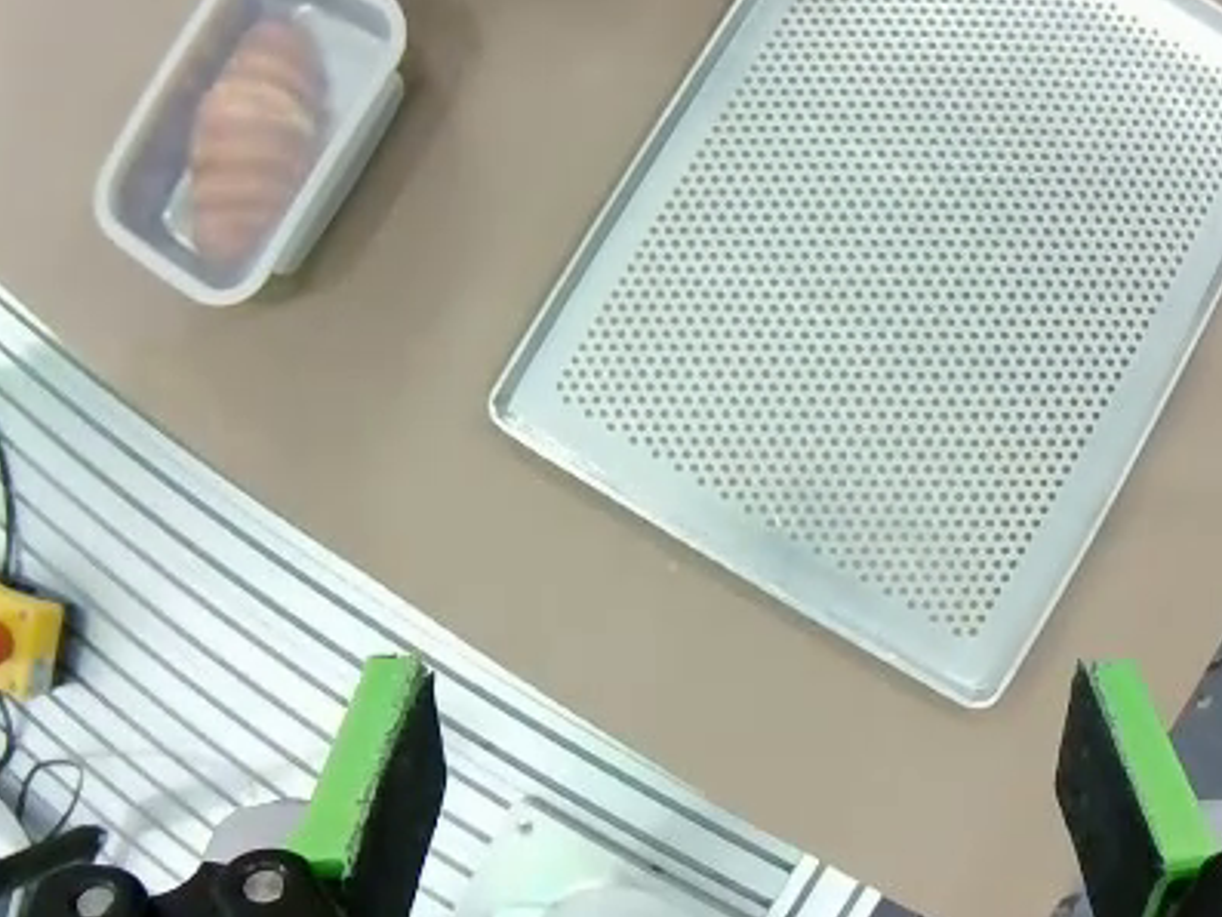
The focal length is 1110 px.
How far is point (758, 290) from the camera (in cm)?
58.3
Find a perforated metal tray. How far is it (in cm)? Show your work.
Position in the image: (866, 336)
Edges: (671, 105), (1162, 400)
Size in the image = √((1162 - 671)² + (400 - 105)²) = 573 px
Actual size ≈ 30.8 cm
Distance from the camera = focal length × actual size / size in the image = 1110 × 30.8 / 573 = 59.7 cm
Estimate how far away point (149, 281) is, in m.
0.60
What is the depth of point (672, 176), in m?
0.59
